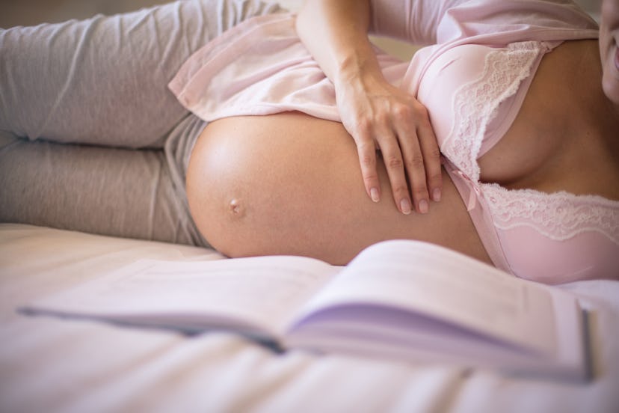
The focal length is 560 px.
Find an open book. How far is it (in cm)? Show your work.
Position in the image: (350, 308)
Endpoints: (23, 308), (584, 322)
Span in the image = √((584 - 23)² + (322 - 308)²) = 561 px
Actual span ≈ 39.0 cm
Distance = focal length · actual span / span in the image = 560 · 39.0 / 561 = 38.9 cm
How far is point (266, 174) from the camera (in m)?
0.55
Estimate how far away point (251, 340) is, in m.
0.40
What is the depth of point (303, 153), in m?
0.55
